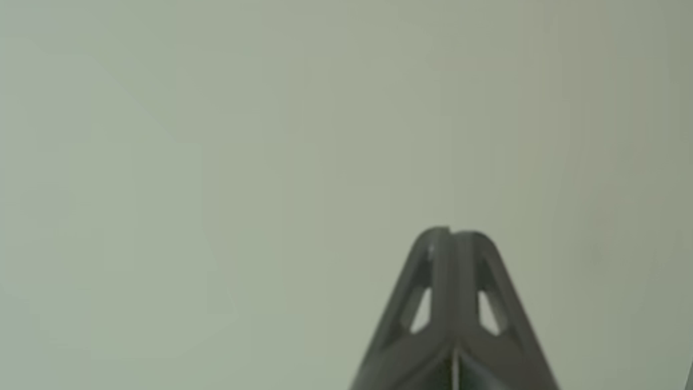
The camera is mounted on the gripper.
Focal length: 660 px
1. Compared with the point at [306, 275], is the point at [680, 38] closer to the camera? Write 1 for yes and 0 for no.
1
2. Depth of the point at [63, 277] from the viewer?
approximately 75.7 cm
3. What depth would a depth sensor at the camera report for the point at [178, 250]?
approximately 74.7 cm
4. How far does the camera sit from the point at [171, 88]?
approximately 66.4 cm
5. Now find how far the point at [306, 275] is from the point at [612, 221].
approximately 35.6 cm
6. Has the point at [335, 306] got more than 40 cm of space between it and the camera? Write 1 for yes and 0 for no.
1
